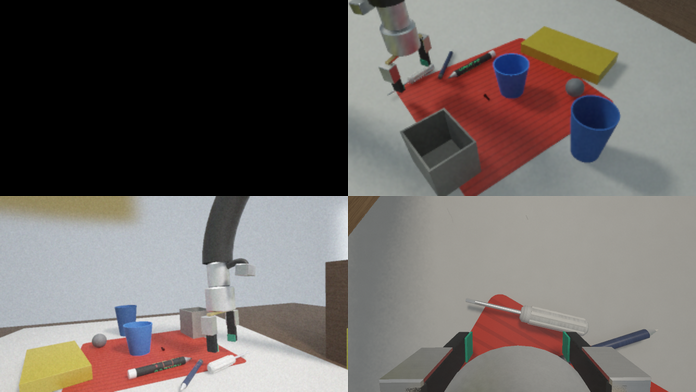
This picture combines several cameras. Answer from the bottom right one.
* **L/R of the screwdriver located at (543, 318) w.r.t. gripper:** Right.
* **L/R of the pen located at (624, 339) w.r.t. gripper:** Right.
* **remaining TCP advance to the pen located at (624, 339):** 3 cm.
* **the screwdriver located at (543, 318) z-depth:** 17 cm.
